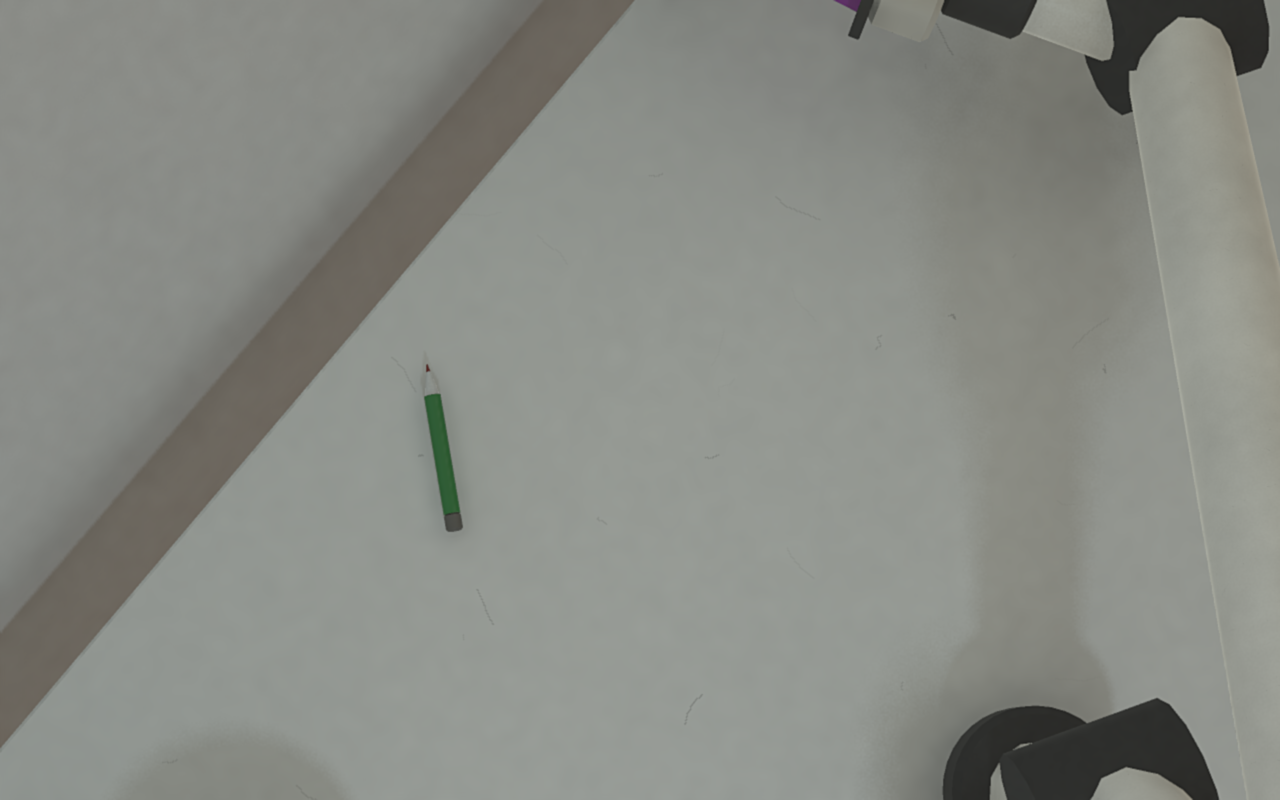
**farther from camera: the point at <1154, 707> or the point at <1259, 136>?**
the point at <1259, 136>

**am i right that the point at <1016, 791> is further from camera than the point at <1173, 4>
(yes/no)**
no

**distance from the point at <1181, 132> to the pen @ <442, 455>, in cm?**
39.3 cm

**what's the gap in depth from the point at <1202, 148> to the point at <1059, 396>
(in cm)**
14.0 cm

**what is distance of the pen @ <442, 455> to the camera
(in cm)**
94.6 cm

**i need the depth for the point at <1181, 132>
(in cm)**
83.6 cm

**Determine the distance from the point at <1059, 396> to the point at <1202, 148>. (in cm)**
18.1 cm

